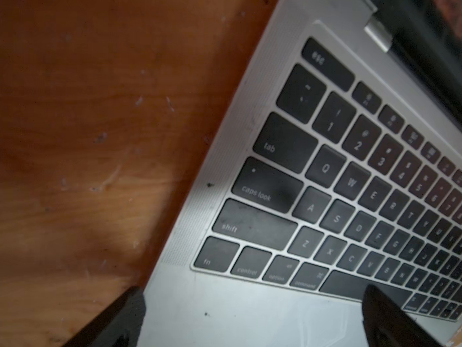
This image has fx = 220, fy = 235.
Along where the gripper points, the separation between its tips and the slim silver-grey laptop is 3.8cm.
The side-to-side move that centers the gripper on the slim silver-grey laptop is 5.8cm to the right.
